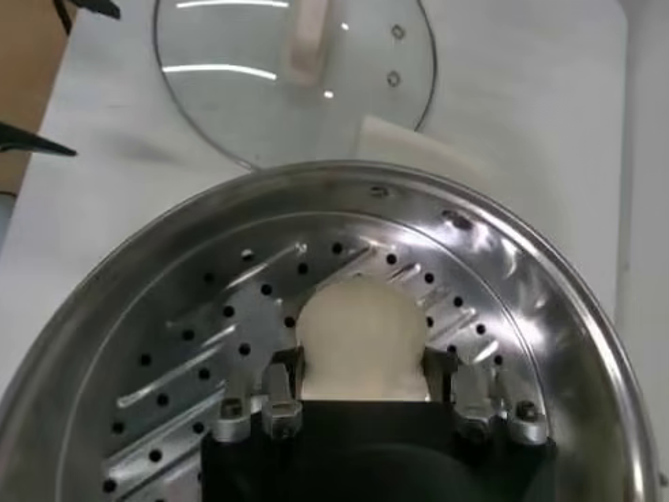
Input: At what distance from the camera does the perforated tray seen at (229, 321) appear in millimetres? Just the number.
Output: 258
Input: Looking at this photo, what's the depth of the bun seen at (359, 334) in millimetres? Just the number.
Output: 228
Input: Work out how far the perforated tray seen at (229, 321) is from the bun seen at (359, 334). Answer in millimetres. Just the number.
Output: 78
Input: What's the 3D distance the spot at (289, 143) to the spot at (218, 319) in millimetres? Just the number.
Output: 232
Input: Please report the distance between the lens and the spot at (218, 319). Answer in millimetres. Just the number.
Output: 257
